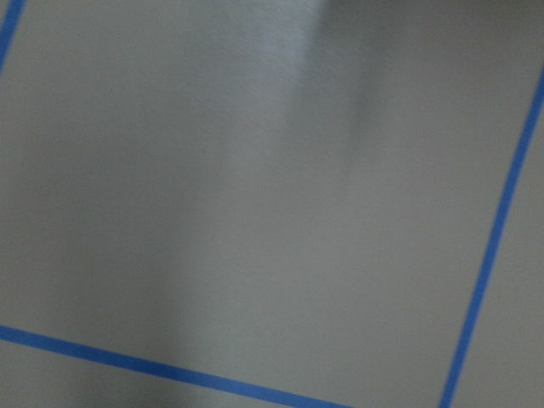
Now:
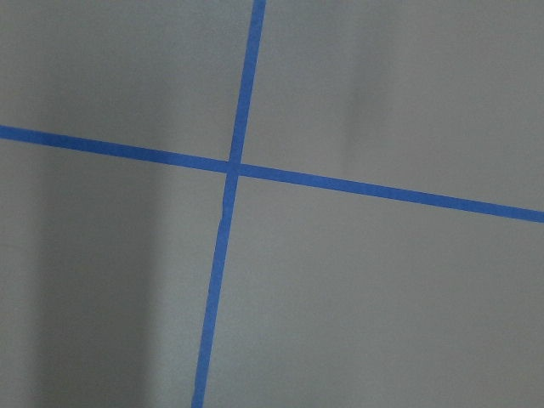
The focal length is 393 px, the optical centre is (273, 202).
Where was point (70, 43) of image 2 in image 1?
[308, 301]
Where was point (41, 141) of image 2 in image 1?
[265, 397]
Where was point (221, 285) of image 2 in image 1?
out of view
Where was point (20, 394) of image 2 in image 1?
out of view
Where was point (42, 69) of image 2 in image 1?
[277, 325]
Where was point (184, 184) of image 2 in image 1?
out of view
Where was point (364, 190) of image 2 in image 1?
out of view
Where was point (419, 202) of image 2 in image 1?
out of view
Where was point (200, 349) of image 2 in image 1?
out of view
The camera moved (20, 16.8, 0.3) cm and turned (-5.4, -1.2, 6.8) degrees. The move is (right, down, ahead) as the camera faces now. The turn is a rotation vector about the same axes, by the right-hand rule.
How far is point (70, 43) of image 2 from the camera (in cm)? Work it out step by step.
Same point in image 1: (308, 301)
Lens distortion: small
Without the rotation = (308, 301) rotated by (5.4, 1.2, -6.8) degrees = (325, 257)
Parallax in x = 325 - 70 = 255 px
Pixels from centre = 325 - 273 = 52 px
Depth = (focal length * move right - pixels from centre * move ahead) / parallax = (393 * 20 - 52 * 0.3) / 255 = (7860 - 15.6) / 255 = 7844.4 / 255 = 30.8 cm
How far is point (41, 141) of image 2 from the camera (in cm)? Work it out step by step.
Same point in image 1: (265, 397)
Lens distortion: small
Without the rotation = (265, 397) rotated by (5.4, 1.2, -6.8) degrees = (293, 352)
Parallax in x = 293 - 41 = 252 px
Pixels from centre = 293 - 273 = 20 px
Depth = (focal length * move right - pixels from centre * move ahead) / parallax = (393 * 20 - 20 * 0.3) / 252 = (7860 - 6) / 252 = 7854 / 252 = 31.2 cm
